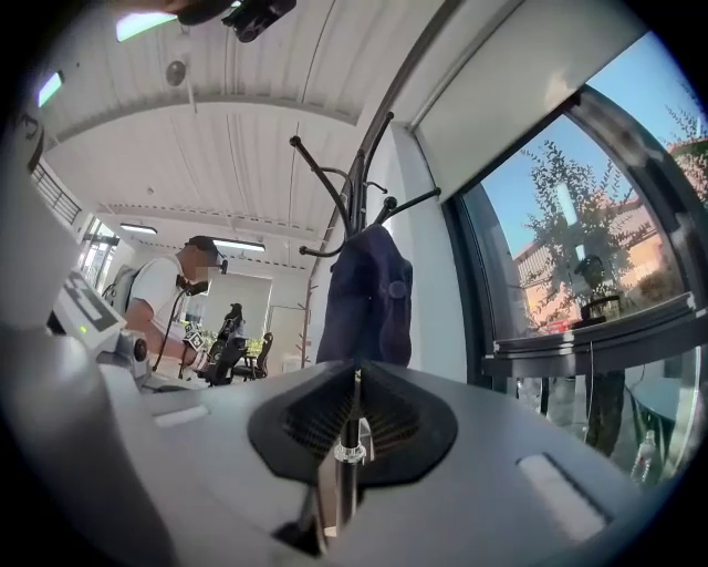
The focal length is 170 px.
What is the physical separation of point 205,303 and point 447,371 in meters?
4.911

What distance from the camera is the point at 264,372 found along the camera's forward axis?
2.465 meters

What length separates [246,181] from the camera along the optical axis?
1.684 meters

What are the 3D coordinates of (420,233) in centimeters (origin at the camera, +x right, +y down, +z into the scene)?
(24.1, -17.7, 59.2)

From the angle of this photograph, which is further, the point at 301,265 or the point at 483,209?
the point at 301,265

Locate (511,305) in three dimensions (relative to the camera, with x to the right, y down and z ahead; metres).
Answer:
(0.512, 0.083, 0.431)

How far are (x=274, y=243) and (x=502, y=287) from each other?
11.371ft

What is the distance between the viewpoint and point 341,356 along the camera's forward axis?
0.598 feet

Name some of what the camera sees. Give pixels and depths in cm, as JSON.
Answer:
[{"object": "cap", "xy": [371, 294], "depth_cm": 19.6}]

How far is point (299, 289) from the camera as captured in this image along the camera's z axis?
385.7 centimetres

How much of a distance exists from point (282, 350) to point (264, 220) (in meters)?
2.604

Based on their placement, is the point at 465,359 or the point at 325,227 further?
the point at 325,227

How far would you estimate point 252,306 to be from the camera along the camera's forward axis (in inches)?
141.53

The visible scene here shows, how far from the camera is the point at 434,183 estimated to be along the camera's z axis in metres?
0.763

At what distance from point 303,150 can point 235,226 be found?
2.820m

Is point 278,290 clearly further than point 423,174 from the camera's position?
Yes

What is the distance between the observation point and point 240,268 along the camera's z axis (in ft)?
12.068

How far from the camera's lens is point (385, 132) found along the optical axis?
956mm
